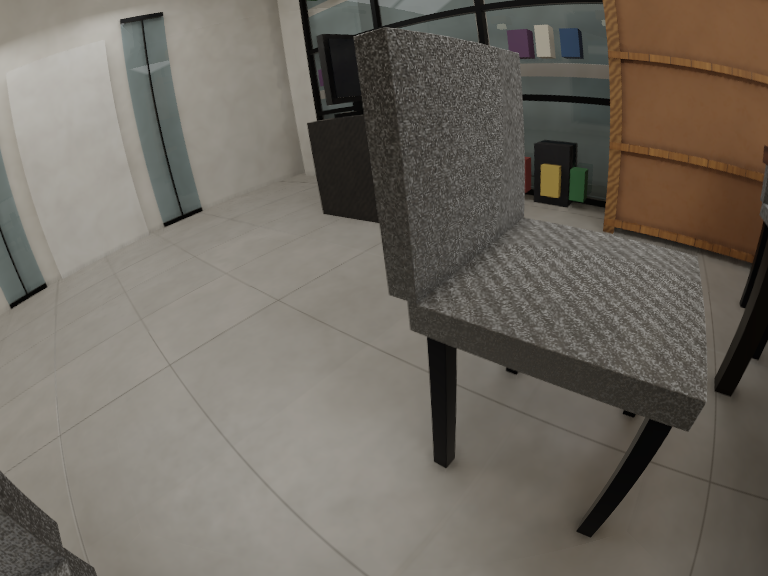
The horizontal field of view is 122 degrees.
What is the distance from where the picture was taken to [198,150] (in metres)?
3.524

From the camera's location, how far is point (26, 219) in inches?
87.44

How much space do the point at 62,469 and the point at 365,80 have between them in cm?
149.6

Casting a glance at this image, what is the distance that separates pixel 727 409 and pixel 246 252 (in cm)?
263.0

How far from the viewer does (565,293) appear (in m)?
0.552

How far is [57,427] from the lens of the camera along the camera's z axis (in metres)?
0.966

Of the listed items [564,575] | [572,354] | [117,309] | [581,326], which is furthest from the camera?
[117,309]

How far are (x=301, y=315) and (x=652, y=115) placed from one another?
2108 millimetres

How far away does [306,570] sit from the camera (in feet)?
1.974

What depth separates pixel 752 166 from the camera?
1103 millimetres

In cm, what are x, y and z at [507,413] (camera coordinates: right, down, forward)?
(34.9, 35.4, 93.3)

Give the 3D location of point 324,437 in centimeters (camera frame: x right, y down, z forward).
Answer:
(-16.8, 42.1, 94.4)

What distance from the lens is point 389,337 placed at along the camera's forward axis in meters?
1.318

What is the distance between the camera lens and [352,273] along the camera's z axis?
1815mm

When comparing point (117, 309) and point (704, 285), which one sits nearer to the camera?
point (704, 285)

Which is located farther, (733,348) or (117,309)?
(117,309)

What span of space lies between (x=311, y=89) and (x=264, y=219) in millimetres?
1929

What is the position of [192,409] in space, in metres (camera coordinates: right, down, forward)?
(-0.660, 0.419, 1.071)

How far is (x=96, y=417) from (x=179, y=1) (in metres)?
4.228

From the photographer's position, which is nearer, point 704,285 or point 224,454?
point 224,454

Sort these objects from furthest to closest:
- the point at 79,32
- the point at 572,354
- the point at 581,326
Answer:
the point at 79,32 > the point at 581,326 > the point at 572,354

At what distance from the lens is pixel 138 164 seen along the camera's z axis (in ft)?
9.973

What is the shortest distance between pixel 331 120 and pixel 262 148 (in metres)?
2.294
